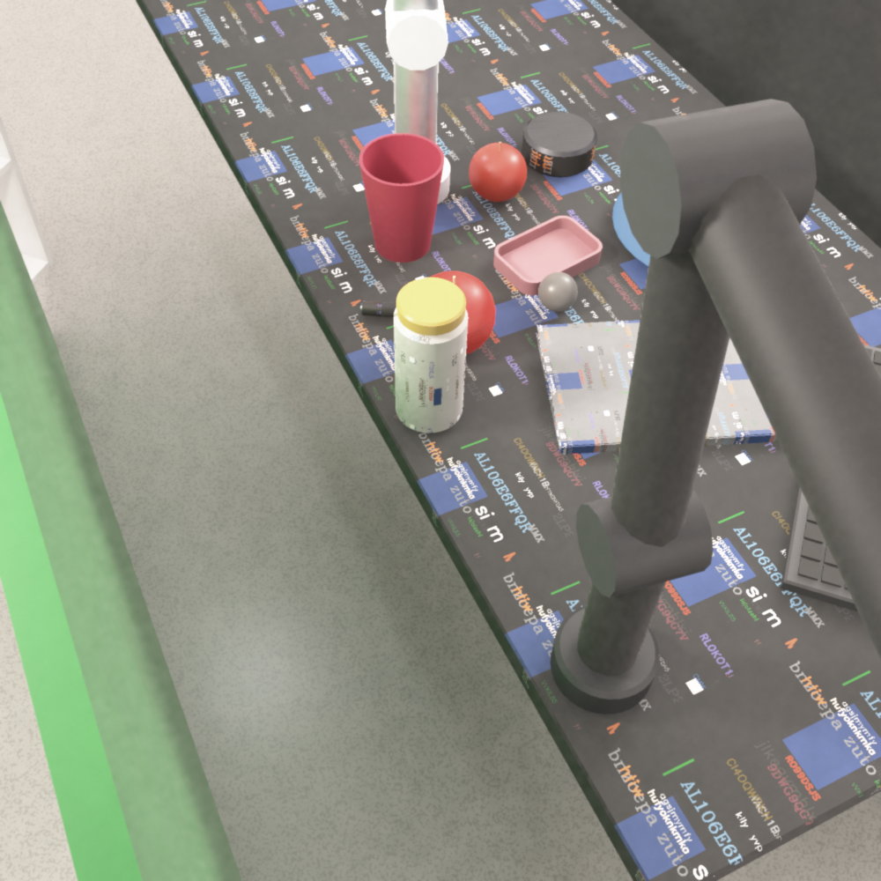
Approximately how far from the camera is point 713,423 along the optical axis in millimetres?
956

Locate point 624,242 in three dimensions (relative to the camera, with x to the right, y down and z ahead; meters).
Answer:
(0.195, -0.210, 1.101)

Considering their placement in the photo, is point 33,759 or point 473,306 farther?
point 33,759

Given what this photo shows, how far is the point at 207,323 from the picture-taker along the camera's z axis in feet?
6.85

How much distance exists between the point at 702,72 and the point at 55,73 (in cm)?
177.2

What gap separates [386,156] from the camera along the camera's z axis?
1.07m

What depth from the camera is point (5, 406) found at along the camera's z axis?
19.37 inches

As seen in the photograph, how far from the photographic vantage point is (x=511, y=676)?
162.9cm

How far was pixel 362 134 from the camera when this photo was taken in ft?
4.06

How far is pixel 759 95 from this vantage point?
1.46 meters

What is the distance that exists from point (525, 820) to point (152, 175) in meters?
1.65

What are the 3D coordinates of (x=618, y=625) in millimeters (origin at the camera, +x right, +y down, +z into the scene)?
(123, 128, 713)

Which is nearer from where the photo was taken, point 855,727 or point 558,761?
point 855,727

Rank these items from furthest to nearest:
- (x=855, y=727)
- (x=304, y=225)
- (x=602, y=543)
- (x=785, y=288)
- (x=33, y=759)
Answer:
1. (x=33, y=759)
2. (x=304, y=225)
3. (x=855, y=727)
4. (x=602, y=543)
5. (x=785, y=288)

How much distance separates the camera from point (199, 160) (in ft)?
7.92

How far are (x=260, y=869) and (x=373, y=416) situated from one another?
0.79 metres

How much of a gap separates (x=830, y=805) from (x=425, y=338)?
0.47m
